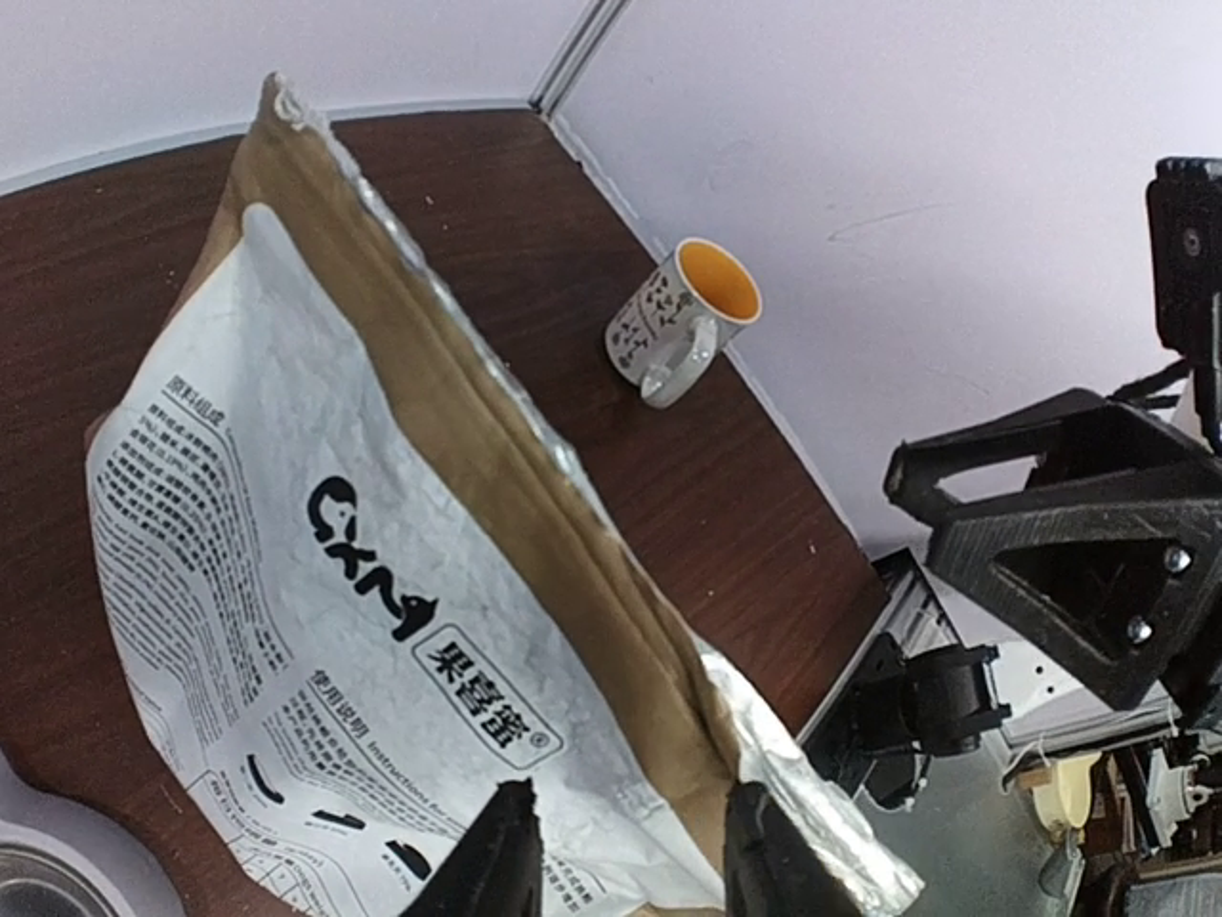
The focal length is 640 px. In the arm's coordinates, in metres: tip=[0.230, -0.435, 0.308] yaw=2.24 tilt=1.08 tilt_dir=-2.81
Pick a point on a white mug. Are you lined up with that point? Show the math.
White mug: at (697, 300)
Going straight down, the gripper lands at: (355, 811)
Offset right in the image ≈ 0.157 m
Offset up in the image ≈ 0.361 m
Image right, in the arm's axes = (cos(yaw), sin(yaw)) = (cos(2.24), sin(2.24)) = (-0.620, 0.784)
Image up, in the arm's axes = (-sin(yaw), cos(yaw)) = (-0.784, -0.620)
Move = offset right * image right + offset up * image up = 0.157 * (-0.620, 0.784) + 0.361 * (-0.784, -0.620) = (-0.380, -0.101) m
New position = tip + move = (0.230, -0.435) + (-0.380, -0.101) = (-0.150, -0.536) m
Distance to move = sqrt((-0.380)^2 + (-0.101)^2) = 0.393 m
Lined up (within 0.02 m)? 0.393 >= 0.02, so no
